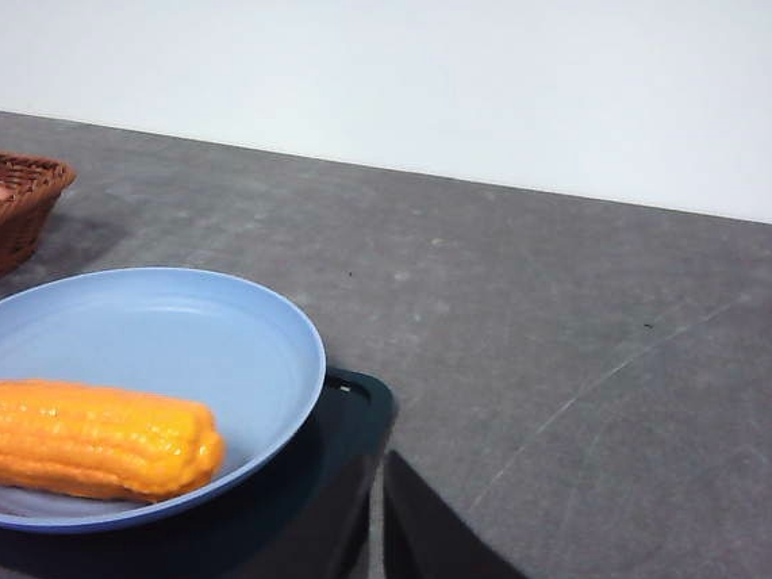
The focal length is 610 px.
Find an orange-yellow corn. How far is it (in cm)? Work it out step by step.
Pixel: (72, 438)
Opposite edges: (70, 495), (81, 385)
Size in pixels = sqrt((81 - 70)^2 + (495 - 385)^2) = 111 px
Physical size ≈ 4.6 cm
Depth = focal length * physical size / size in pixels = 610 * 4.6 / 111 = 25.3 cm
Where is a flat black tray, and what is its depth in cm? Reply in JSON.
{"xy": [337, 448], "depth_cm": 30.6}
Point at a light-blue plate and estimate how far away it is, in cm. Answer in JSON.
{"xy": [175, 332], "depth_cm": 37.1}
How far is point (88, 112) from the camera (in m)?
0.774
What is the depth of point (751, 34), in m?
0.589
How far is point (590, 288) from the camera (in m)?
0.500
